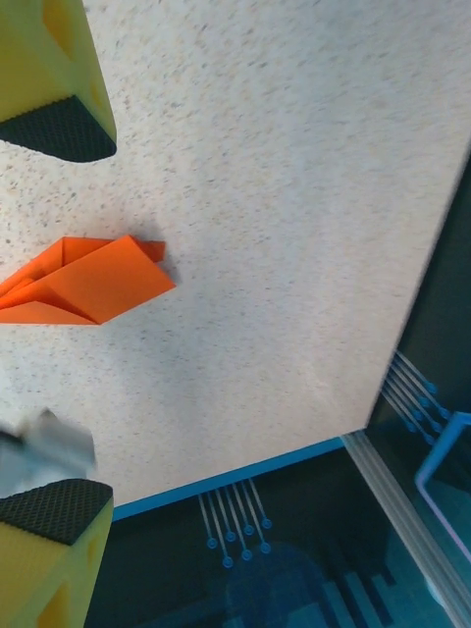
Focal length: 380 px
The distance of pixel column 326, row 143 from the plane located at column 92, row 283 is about twenty-seven centimetres.
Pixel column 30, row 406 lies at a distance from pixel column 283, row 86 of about forty-six centimetres.
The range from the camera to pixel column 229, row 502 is seventy-seven centimetres.
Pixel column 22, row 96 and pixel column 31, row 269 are thirty-three centimetres apart.
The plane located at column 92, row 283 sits thirty-seven centimetres from the camera.
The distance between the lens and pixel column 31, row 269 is thirty-six centimetres.
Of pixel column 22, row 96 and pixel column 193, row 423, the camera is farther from pixel column 193, row 423.
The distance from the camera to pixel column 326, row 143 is thirty-nine centimetres.
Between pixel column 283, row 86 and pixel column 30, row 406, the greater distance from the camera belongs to pixel column 30, row 406.
